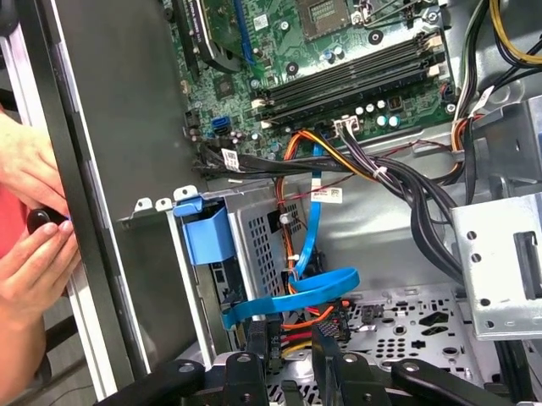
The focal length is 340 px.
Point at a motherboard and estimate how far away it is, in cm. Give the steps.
Location: (272, 68)
Opposite edges: (180, 79), (452, 79)
Size in the image = 452 - 180 = 272 px
True size ~ 25.6 cm
Depth = focal length * true size / size in the image = 340 * 25.6 / 272 = 32.0 cm
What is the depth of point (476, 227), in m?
0.141
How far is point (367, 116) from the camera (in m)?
0.286
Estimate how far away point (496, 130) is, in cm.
17.5
